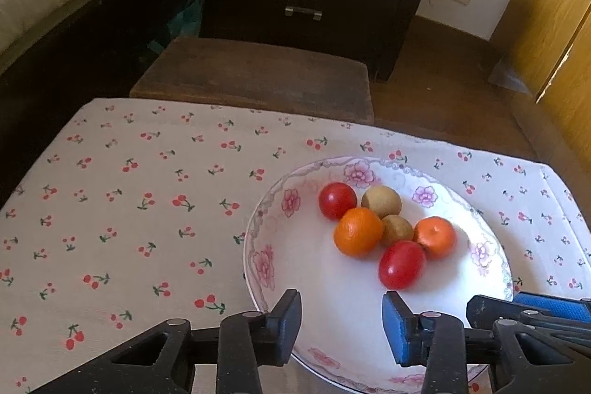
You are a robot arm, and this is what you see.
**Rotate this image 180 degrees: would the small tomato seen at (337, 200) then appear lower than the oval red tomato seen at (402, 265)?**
Yes.

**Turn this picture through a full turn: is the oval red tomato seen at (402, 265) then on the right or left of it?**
Right.

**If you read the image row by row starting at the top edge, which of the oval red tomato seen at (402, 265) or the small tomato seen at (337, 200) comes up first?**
The small tomato.

